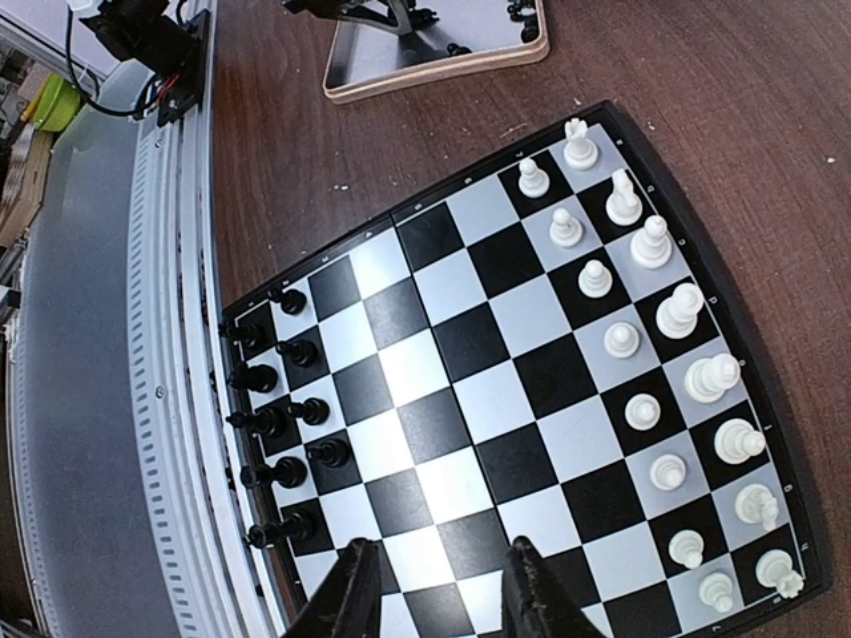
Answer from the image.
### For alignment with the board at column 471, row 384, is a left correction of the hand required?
No

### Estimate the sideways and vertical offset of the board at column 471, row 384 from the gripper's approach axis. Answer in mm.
Right 17mm, then down 30mm

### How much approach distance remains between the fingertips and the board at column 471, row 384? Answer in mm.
122mm

